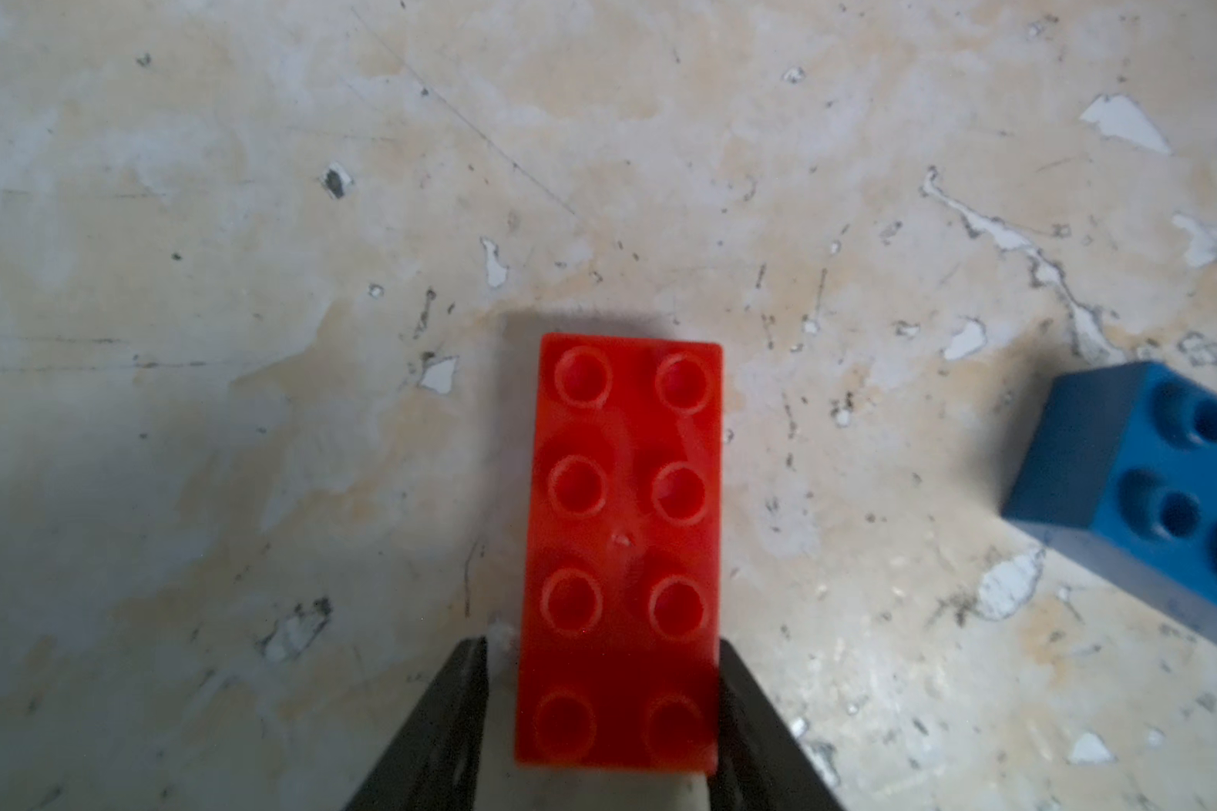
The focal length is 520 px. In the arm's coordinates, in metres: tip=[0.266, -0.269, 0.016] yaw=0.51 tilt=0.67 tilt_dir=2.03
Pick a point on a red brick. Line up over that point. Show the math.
Red brick: pixel (622, 547)
Going straight down, the gripper lands at: (601, 664)
Gap right in the picture: about 0.003 m
Gap up in the picture: about 0.021 m
Picture right, in the arm's axes = (cos(yaw), sin(yaw)) = (cos(0.51), sin(0.51)) = (0.873, 0.488)
Picture up, in the arm's axes = (-sin(yaw), cos(yaw)) = (-0.488, 0.873)
Move = gap right * picture right + gap up * picture up = 0.003 * (0.873, 0.488) + 0.021 * (-0.488, 0.873) = (-0.008, 0.020) m
New position = tip + move = (0.266, -0.269) + (-0.008, 0.020) = (0.258, -0.249) m
Length of the move = sqrt((-0.008)^2 + 0.020^2) = 0.022 m
Already lined up (within 0.02 m)? 0.022 >= 0.02, so no
